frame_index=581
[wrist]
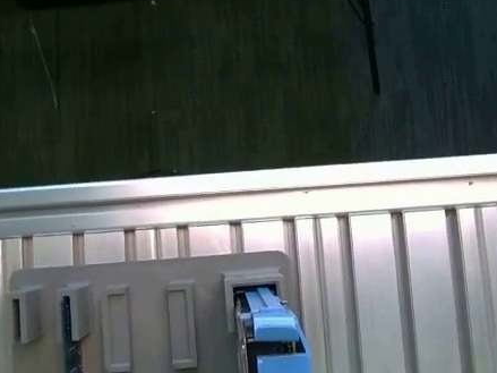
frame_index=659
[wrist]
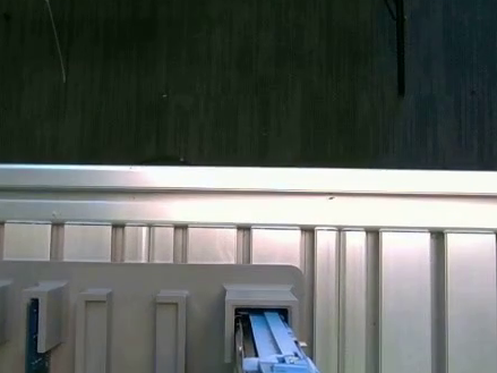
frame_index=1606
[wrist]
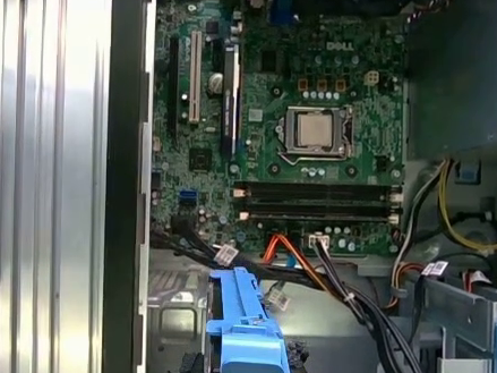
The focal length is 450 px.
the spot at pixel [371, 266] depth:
447 mm
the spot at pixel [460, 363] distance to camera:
295 mm
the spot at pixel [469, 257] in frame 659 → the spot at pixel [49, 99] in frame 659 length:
1060 mm
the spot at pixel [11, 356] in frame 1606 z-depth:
430 mm
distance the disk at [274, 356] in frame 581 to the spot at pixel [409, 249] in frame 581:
195 mm
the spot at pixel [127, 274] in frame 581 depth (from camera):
317 mm
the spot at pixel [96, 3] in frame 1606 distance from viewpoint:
441 mm
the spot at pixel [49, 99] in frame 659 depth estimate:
1091 mm
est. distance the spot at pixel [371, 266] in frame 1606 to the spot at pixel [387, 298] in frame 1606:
35 mm
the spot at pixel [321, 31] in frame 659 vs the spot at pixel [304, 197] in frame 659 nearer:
the spot at pixel [304, 197] in frame 659
